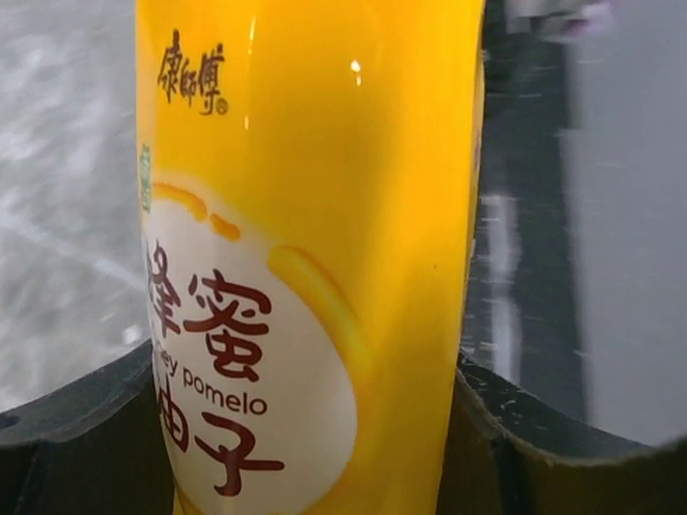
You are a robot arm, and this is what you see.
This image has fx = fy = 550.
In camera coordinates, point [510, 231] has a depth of 13.1 inches.
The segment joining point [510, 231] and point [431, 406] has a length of 10.5 inches.
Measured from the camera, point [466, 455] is 3.4 inches away.
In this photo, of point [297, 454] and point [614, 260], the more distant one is point [614, 260].
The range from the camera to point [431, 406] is 3.2 inches.
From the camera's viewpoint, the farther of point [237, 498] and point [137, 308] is point [137, 308].
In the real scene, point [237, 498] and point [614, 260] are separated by 12.7 inches, point to point.
